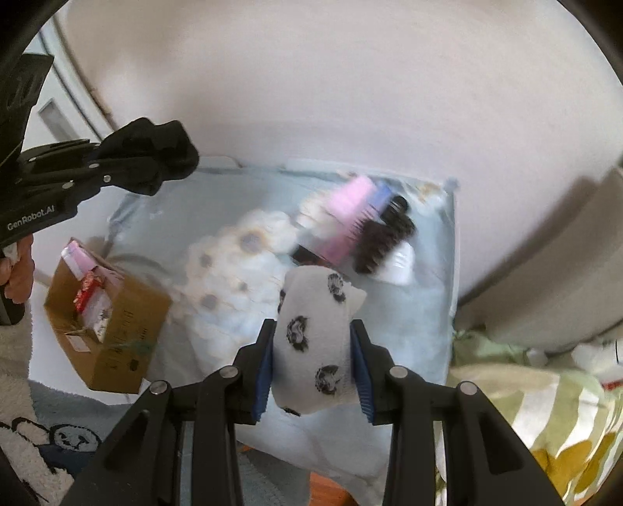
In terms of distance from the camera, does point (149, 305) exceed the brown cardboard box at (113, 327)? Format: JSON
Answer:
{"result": true}
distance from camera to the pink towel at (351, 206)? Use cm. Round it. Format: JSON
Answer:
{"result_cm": 31}
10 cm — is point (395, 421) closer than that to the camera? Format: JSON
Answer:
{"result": true}
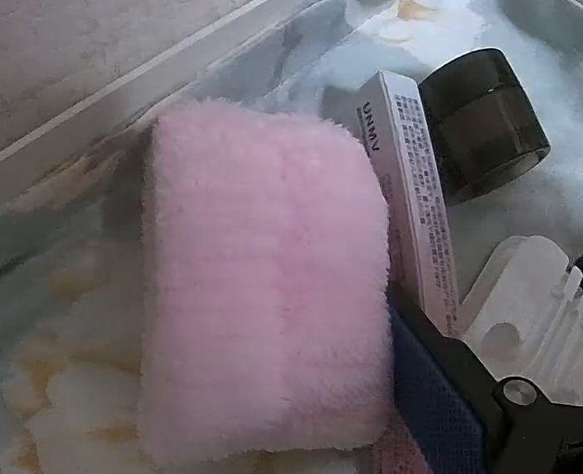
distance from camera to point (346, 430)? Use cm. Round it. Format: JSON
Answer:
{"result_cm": 10}
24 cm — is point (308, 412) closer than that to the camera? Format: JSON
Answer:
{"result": true}
